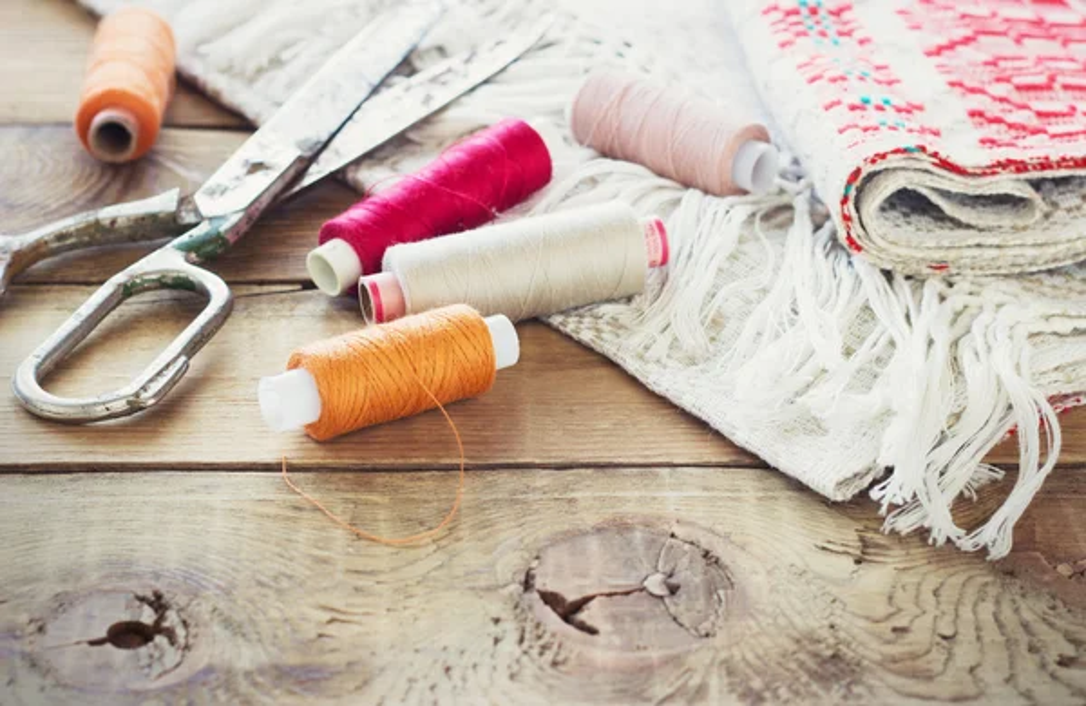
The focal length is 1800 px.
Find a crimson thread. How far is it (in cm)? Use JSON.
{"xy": [447, 192], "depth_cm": 47.5}
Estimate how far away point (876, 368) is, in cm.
42.7
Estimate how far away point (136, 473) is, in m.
0.396
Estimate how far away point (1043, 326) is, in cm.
43.4
